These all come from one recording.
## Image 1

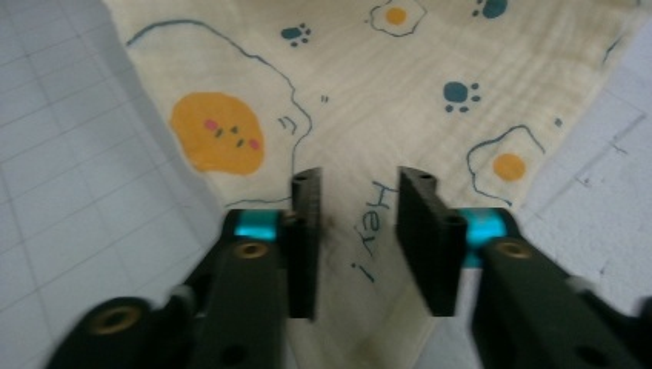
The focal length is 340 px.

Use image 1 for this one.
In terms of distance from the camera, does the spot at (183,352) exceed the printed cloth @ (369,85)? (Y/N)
N.
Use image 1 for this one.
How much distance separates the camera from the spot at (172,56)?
0.137 m.
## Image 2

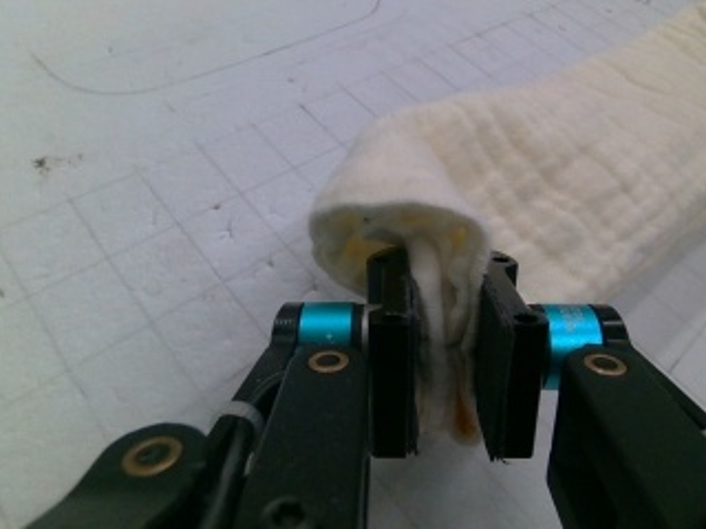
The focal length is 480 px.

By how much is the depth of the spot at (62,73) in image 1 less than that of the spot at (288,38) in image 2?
0.047 m.
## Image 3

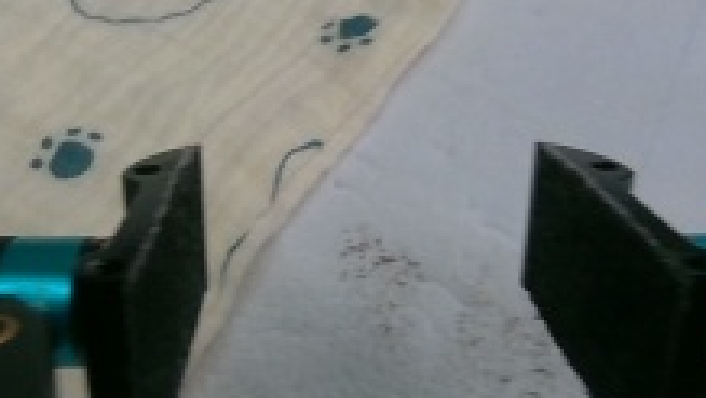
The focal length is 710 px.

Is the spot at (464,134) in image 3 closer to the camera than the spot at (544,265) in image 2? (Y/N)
N.
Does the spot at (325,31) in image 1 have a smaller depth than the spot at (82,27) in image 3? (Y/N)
Y.
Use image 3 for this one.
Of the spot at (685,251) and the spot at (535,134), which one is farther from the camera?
The spot at (535,134).
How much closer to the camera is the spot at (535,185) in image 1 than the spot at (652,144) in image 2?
0.045 m.
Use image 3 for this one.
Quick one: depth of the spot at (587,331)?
0.090 m.
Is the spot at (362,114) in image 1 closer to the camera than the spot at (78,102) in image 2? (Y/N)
Y.
